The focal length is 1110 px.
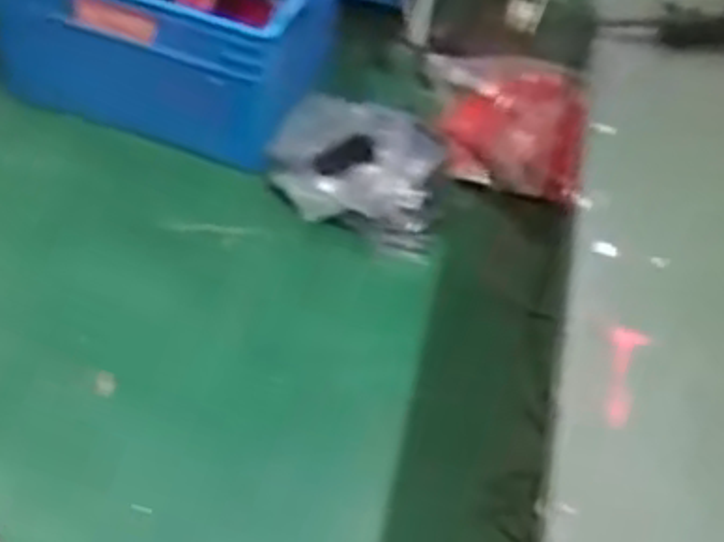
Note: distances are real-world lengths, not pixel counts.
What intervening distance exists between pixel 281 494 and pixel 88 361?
361mm

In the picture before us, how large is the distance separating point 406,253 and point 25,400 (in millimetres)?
634

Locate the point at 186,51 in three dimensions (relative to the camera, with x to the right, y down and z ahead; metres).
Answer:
(-0.279, -0.346, 1.772)

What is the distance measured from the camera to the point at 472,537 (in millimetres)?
1435

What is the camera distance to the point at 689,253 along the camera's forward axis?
82.6 cm

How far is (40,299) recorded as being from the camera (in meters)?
1.669

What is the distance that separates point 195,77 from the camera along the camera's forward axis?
1.794 m

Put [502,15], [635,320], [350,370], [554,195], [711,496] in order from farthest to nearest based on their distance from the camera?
[502,15] > [554,195] > [350,370] > [635,320] > [711,496]

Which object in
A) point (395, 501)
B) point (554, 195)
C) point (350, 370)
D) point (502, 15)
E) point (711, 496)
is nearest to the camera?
point (711, 496)

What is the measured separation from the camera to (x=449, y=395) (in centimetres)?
160.3

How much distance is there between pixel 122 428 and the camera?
1.565 metres

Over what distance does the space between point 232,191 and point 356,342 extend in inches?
13.34

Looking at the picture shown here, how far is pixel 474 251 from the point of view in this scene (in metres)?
1.766

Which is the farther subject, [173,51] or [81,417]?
[173,51]

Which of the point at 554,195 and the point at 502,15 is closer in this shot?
the point at 554,195

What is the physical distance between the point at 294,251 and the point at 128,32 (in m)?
0.443

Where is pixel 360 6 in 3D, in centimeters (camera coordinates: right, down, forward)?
(-0.6, -49.2, 212.7)

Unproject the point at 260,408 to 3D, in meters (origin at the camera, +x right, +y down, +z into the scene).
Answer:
(-0.148, 0.201, 1.611)

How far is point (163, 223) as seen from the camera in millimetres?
1777

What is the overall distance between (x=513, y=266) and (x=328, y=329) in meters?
0.302

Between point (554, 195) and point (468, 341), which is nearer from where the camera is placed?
point (468, 341)

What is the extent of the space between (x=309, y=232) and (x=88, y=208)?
0.356 metres

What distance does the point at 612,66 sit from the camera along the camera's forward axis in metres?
1.035
